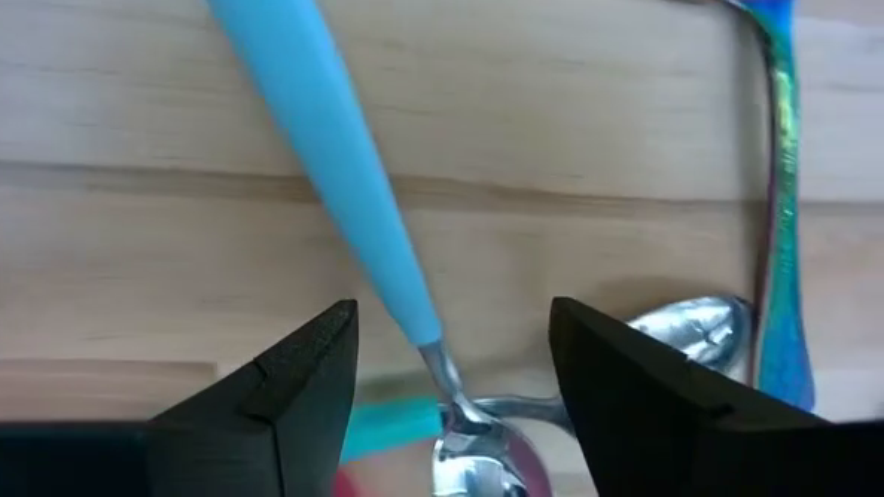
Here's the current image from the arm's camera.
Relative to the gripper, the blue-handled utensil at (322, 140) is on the left.
